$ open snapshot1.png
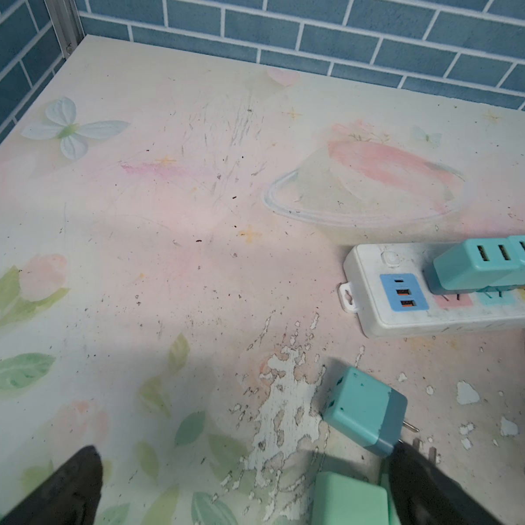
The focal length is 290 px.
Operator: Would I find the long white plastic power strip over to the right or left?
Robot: right
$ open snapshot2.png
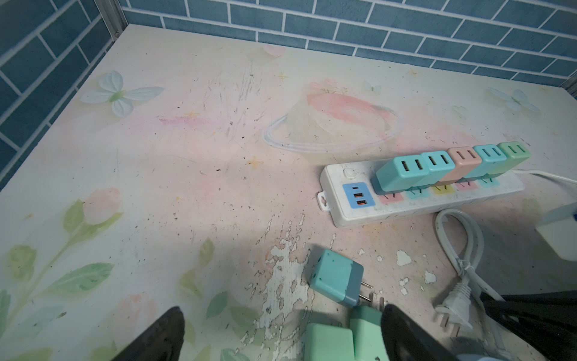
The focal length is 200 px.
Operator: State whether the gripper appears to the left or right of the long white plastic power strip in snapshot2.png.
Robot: left
